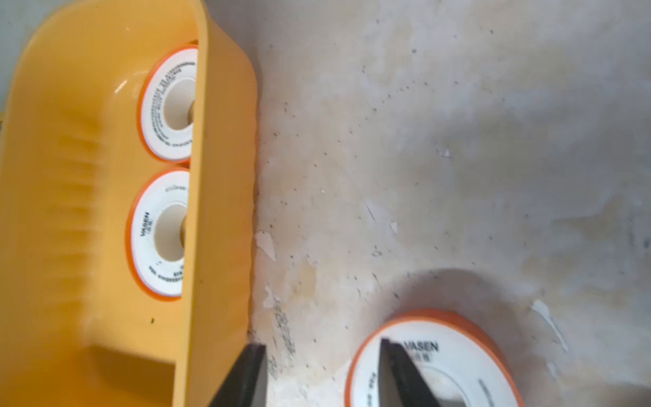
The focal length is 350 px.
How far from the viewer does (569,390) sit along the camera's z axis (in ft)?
0.518

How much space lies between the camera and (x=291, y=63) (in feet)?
0.705

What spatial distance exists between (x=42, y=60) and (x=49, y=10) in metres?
0.179

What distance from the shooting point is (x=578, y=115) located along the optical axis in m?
0.160

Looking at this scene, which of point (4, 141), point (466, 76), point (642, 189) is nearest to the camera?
point (642, 189)

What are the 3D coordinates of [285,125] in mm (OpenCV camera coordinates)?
(-25, -46, 213)

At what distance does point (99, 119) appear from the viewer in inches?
9.85

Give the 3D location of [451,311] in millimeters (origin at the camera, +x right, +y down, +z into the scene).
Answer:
(59, 46, 175)

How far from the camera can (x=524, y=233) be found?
0.543ft

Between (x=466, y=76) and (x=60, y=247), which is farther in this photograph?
(x=60, y=247)

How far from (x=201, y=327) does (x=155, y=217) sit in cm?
8.5

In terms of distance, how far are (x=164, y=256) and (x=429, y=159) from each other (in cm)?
15.7

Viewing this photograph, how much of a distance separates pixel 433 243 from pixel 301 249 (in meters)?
0.071

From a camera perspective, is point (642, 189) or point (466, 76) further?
point (466, 76)

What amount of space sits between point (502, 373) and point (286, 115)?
15.9 centimetres

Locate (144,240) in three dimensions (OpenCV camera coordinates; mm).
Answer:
(-109, 20, 211)

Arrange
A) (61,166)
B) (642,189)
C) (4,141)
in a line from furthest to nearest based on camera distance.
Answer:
(61,166) → (4,141) → (642,189)

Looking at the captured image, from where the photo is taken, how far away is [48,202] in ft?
0.746

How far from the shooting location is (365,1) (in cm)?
19.9

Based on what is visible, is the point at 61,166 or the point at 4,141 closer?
the point at 4,141

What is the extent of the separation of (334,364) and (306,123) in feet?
0.403

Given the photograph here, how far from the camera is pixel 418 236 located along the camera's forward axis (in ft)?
0.596

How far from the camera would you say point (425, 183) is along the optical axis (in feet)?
0.596
